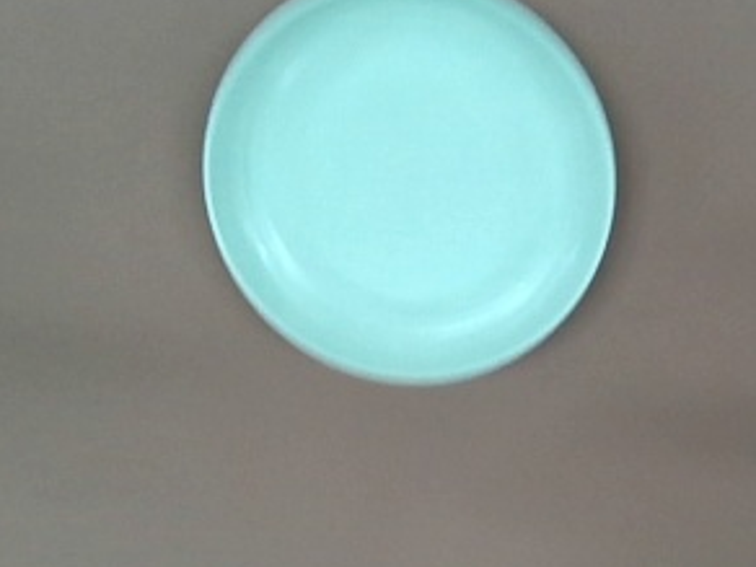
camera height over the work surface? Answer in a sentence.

The camera is at 49.9 centimeters.

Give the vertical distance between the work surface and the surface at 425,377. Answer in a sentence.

Its height is 2.0 centimeters.

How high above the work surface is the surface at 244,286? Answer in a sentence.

Its height is 2.0 centimeters.

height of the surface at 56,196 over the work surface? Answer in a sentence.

Its height is 0.0 centimeters.

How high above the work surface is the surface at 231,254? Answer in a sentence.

Its height is 2.0 centimeters.

